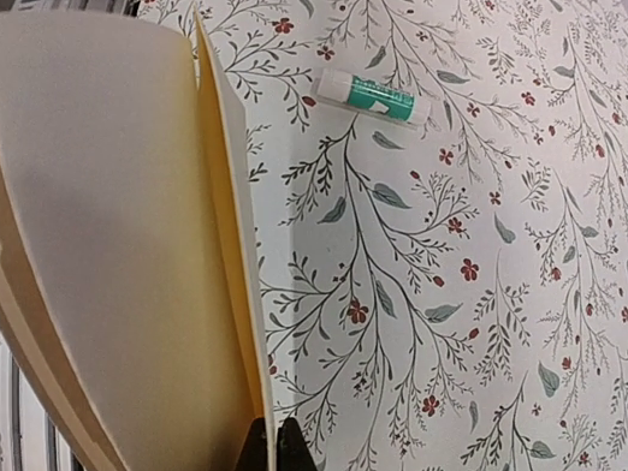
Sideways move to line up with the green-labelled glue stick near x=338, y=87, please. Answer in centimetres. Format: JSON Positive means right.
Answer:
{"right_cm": 5.2}
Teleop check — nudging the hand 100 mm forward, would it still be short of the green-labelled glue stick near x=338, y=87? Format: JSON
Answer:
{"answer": true}
